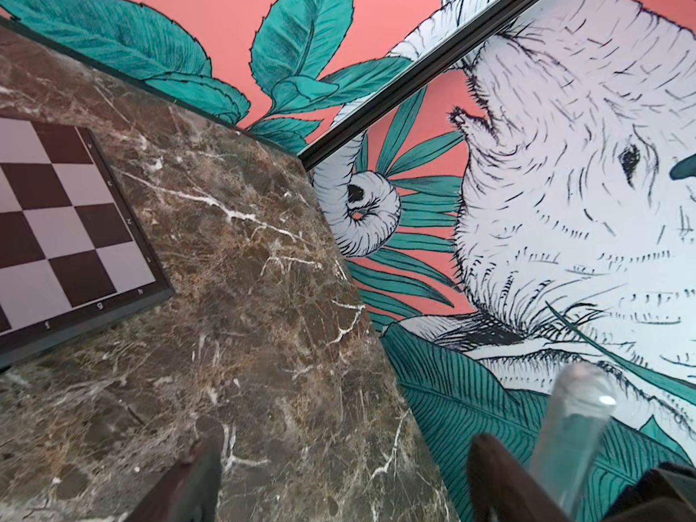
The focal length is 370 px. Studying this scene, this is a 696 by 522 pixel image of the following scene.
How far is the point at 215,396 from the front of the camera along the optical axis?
32.2 cm

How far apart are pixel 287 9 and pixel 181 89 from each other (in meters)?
0.175

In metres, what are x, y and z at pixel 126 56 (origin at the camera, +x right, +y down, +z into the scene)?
(-0.259, -0.224, 0.417)

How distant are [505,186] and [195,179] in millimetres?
512

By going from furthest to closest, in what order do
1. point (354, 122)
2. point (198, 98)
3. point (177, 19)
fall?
point (354, 122), point (198, 98), point (177, 19)

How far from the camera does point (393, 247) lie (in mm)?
756

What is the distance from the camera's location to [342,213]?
0.801 meters

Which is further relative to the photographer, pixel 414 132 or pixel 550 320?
pixel 414 132

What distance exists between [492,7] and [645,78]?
0.880ft

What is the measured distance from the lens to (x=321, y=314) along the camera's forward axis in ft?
1.764

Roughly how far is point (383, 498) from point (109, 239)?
0.408 metres

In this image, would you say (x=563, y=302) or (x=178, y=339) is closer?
(x=178, y=339)

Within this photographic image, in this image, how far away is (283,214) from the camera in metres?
0.573

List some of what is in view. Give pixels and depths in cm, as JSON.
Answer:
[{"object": "raised tube", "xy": [570, 435], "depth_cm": 9.3}]

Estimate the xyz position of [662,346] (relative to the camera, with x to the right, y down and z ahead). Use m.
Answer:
(0.457, 0.115, 0.565)

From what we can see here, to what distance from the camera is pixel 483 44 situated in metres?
0.670

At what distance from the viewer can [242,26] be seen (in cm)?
46.0

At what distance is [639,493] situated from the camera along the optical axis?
166mm
